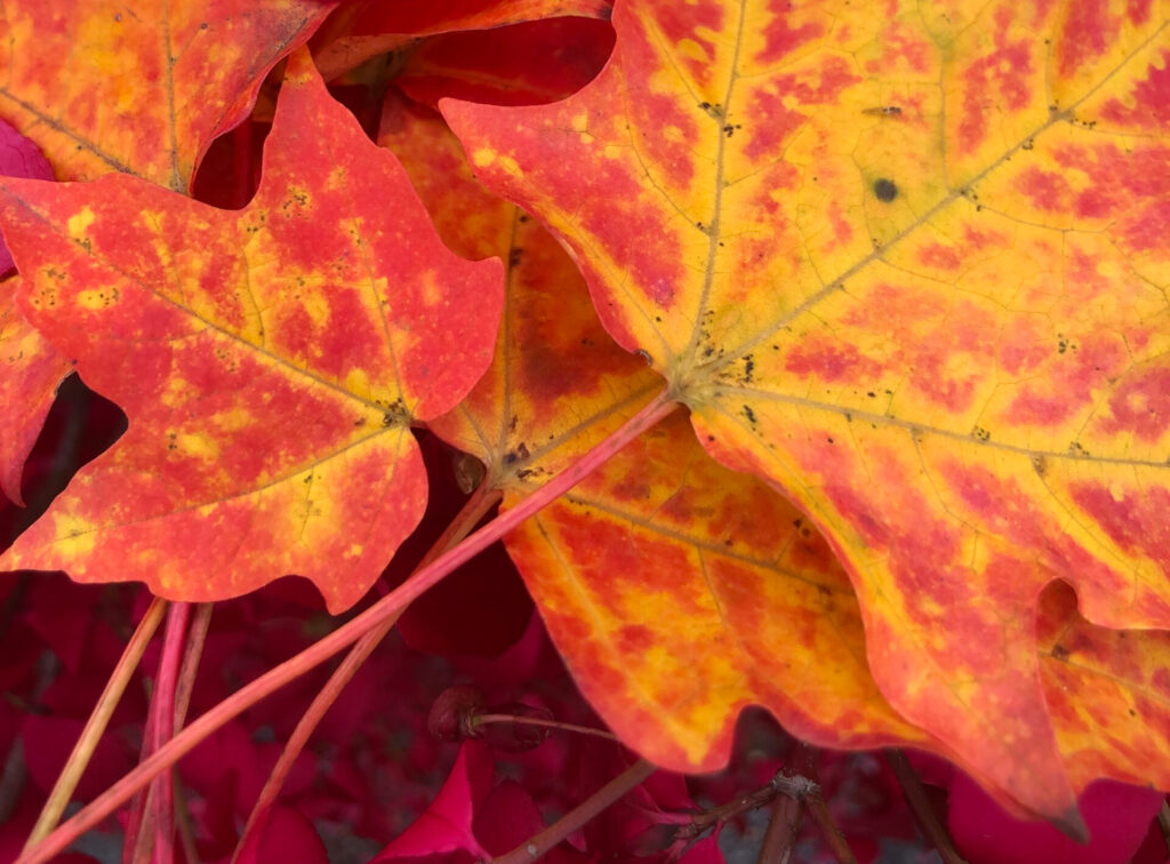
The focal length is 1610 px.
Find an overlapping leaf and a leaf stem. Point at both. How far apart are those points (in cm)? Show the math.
Overlapping leaf: at (646, 524), depth ≈ 20.6 cm
Leaf stem: at (344, 678), depth ≈ 20.8 cm
Difference across the image ≈ 4.4 cm
Depth difference = 20.8 - 20.6 = 0.2 cm
Straight-line distance = √(difference across the image² + depth difference²) = √(4.4² + 0.2²) = 4.4 cm
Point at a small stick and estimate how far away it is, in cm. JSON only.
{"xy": [96, 724], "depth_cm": 20.0}
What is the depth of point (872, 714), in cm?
19.0
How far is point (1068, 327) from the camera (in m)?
0.199
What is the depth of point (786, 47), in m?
0.199
